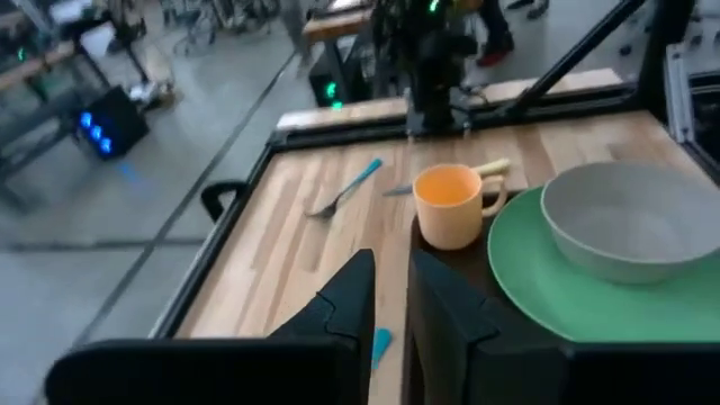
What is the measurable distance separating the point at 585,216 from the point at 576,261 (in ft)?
0.282

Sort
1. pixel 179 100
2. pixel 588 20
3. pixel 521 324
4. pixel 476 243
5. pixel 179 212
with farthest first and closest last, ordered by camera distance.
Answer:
pixel 179 100, pixel 588 20, pixel 179 212, pixel 476 243, pixel 521 324

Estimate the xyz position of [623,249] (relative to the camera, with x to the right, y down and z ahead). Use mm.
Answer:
(320, 53, 442)

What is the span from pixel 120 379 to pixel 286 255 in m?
0.552

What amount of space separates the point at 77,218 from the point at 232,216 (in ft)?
8.523

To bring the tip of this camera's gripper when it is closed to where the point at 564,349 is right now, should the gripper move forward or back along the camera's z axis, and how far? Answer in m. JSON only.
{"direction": "back", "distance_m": 0.070}

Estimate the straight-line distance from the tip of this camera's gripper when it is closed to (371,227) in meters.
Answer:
0.469

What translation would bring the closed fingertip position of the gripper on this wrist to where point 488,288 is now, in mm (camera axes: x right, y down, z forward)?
(145, 83, 336)

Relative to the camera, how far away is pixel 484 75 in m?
2.712

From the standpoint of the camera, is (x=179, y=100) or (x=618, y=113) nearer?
(x=618, y=113)

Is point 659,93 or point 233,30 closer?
point 659,93

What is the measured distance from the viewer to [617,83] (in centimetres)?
68.8

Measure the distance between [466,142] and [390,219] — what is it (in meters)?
0.235

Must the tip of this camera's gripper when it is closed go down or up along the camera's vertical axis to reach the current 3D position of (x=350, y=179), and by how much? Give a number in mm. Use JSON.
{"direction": "up", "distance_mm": 68}

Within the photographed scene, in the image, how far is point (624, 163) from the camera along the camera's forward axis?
1.480 ft

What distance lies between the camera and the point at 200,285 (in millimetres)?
564

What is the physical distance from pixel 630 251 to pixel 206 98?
4039 mm

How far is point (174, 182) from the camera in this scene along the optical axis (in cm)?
263.3

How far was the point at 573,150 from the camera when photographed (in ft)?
1.983

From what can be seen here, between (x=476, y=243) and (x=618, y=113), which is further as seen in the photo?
(x=618, y=113)

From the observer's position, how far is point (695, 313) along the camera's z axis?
35.4 cm

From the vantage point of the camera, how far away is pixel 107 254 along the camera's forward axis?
2155 mm

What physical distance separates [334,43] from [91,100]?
250.9cm

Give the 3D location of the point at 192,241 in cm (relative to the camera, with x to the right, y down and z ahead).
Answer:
(-96.6, 20.3, 206.9)

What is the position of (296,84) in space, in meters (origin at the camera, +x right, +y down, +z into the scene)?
(-0.630, -1.153, 3.475)

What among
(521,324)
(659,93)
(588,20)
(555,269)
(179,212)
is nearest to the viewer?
(521,324)

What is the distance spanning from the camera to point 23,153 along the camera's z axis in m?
3.021
